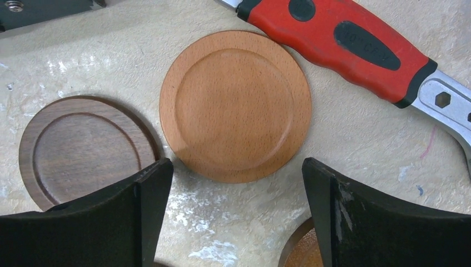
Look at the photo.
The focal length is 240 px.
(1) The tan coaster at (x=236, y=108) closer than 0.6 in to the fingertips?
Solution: nope
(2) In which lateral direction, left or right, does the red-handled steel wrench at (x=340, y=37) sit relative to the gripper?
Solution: right
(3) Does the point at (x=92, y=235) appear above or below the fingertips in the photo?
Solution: below
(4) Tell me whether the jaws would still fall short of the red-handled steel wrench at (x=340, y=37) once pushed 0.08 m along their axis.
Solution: nope
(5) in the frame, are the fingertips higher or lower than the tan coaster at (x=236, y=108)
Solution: lower
